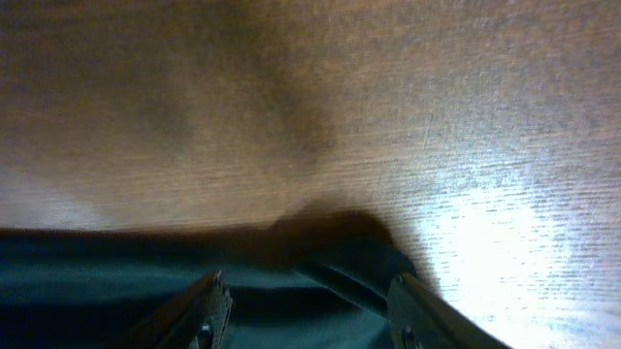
Say whether the dark fabric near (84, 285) is left of the gripper. Yes or no? Answer: Yes
How far must you still advance to be level with the dark fabric? Give it in inches. Answer: 2.1 inches
